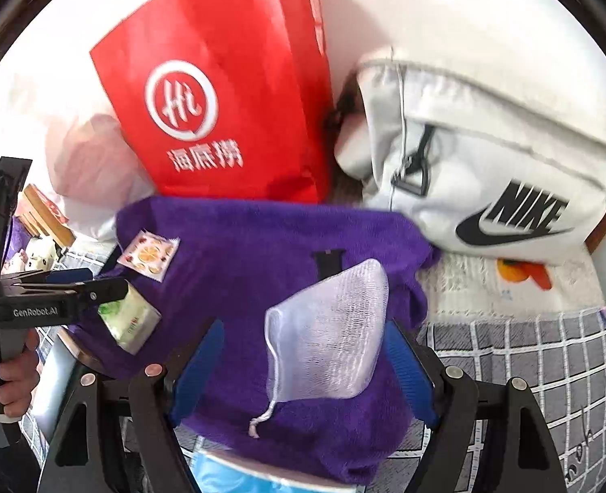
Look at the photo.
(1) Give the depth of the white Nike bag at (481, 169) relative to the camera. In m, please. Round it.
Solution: 0.15
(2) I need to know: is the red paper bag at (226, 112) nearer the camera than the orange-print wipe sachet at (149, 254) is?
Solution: yep
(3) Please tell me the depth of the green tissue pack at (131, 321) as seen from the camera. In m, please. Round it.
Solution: 0.19
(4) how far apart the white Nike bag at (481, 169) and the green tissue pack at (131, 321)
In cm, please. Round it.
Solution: 33
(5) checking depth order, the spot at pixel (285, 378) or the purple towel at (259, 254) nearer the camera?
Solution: spot at pixel (285, 378)
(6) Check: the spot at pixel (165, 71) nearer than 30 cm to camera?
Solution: yep
